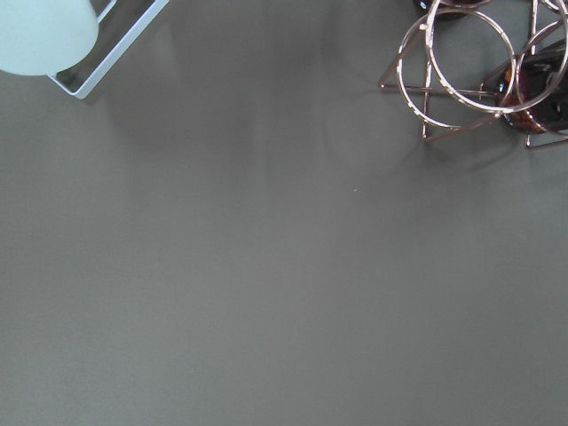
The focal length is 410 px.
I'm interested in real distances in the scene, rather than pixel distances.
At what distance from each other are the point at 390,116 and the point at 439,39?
80 millimetres

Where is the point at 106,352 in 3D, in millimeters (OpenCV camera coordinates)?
(-156, 121, 363)

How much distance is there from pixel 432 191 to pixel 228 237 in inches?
7.27

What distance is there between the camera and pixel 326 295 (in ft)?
1.20

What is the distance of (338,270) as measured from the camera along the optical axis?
36.5 centimetres

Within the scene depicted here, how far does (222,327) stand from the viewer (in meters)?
0.36

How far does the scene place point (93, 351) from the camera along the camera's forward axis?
363 millimetres

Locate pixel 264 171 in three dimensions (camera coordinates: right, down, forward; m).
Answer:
(-0.018, -0.038, 0.362)

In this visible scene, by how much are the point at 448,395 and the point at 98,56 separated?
430 millimetres

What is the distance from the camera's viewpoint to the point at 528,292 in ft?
1.21

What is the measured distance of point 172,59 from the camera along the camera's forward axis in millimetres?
360

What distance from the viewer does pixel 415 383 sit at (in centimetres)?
36.8

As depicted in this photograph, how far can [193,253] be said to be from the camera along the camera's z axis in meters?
0.36

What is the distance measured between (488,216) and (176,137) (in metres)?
0.28

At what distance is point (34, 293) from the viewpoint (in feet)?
1.19

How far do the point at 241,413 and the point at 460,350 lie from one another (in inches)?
7.95

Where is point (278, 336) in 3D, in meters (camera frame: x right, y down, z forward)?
(-0.005, 0.107, 0.365)

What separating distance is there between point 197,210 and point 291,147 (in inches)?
3.91
